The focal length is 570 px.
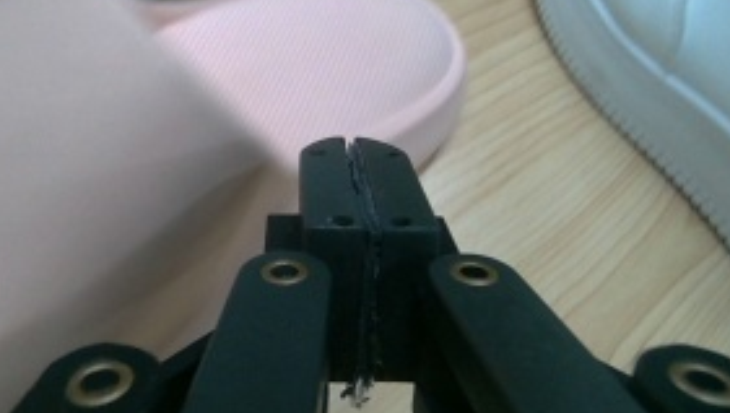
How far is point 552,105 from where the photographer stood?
10.01 inches

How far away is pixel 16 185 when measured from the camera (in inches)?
4.37

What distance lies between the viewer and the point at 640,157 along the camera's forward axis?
252 mm

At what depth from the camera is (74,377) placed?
0.059 meters

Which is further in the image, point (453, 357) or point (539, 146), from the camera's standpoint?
point (539, 146)

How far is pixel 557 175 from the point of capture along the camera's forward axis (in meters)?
0.232

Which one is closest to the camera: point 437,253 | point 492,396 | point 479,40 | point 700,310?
point 492,396

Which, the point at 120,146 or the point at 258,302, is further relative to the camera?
the point at 120,146

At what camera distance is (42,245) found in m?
0.107

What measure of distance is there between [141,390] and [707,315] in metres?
0.215

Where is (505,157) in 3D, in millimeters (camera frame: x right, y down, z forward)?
(55, -20, 229)

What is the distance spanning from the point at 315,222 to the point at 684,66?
0.203 m

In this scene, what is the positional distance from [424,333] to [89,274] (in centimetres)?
7.1

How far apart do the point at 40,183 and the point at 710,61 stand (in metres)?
0.232

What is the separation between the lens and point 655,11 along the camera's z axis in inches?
9.28

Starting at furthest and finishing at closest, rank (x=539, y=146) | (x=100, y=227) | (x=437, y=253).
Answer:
(x=539, y=146) → (x=100, y=227) → (x=437, y=253)

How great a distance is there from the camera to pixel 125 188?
116 millimetres

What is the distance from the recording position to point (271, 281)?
2.92 inches

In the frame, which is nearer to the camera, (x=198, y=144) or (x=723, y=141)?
(x=198, y=144)

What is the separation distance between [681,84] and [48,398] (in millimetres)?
244

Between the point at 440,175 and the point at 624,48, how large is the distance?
10.1 cm

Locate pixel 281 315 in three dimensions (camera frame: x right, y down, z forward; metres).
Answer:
(-0.010, 0.013, 0.068)

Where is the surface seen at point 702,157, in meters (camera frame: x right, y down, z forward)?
(0.130, -0.019, 0.231)
